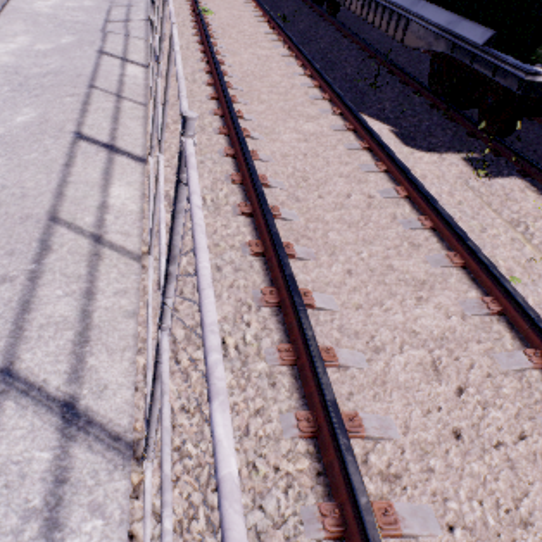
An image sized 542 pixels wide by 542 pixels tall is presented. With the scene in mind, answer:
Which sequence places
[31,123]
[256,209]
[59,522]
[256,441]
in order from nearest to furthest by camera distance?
1. [59,522]
2. [256,441]
3. [256,209]
4. [31,123]

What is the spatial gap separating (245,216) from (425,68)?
32.1ft

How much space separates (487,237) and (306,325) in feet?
10.9

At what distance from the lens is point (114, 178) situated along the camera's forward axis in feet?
20.3

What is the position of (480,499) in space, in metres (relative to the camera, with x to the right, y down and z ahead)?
(1.24, 1.33, 3.53)

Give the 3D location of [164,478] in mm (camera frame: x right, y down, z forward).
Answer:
(-400, 753, 2130)

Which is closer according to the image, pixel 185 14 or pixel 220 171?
pixel 220 171

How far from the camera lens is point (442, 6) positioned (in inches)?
397

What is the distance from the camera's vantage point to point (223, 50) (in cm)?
1127

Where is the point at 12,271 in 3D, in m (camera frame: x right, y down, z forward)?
(-2.18, -0.02, 4.59)

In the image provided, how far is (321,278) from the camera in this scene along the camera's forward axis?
16.7 ft

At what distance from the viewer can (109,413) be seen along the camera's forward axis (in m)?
3.66

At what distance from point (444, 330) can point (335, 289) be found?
97 centimetres

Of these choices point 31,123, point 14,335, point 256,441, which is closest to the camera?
point 256,441

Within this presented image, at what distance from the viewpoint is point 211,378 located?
117 cm

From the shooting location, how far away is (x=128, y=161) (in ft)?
21.7

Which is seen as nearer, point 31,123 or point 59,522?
point 59,522

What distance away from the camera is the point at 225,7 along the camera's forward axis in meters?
15.6

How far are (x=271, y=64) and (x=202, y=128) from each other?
4.36 m

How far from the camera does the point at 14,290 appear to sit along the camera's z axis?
4.39 meters

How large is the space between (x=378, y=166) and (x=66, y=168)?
3.98 meters

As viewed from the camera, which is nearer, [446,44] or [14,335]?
[14,335]

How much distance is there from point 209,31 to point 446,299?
390 inches
